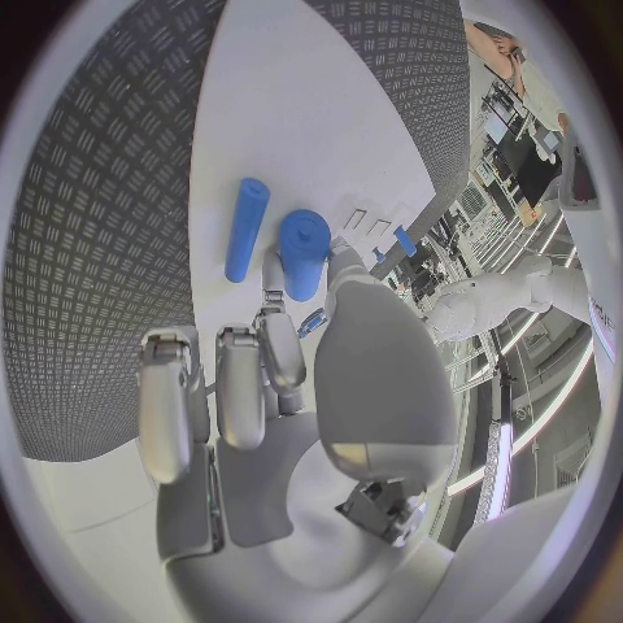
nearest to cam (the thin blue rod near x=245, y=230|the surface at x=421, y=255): the thin blue rod near x=245, y=230
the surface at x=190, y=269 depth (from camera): 9.2 cm
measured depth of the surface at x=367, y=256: 26.5 cm
